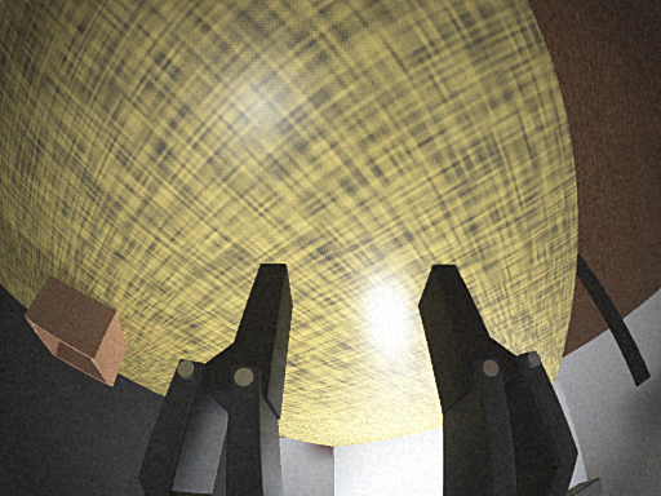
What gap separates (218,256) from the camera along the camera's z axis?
150mm

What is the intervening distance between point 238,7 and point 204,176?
76 mm

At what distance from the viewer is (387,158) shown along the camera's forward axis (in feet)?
0.368

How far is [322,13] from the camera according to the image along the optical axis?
73 mm

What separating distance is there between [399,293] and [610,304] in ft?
5.178

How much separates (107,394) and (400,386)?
2.389 feet

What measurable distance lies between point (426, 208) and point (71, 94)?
0.194 m

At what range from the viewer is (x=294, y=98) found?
0.312 feet

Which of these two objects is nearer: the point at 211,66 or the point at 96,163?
the point at 211,66

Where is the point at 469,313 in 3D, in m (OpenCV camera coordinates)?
(0.041, 0.019, 0.072)

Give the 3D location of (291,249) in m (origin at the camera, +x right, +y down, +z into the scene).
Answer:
(-0.021, 0.001, 0.146)

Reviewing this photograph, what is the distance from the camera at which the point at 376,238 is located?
0.141 m

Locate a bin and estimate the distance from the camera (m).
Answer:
[78, 330], 0.160 m

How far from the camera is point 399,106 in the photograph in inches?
3.81

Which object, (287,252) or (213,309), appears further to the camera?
(213,309)

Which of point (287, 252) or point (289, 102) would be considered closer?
point (289, 102)

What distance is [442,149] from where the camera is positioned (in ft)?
0.355

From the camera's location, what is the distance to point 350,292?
0.170 metres
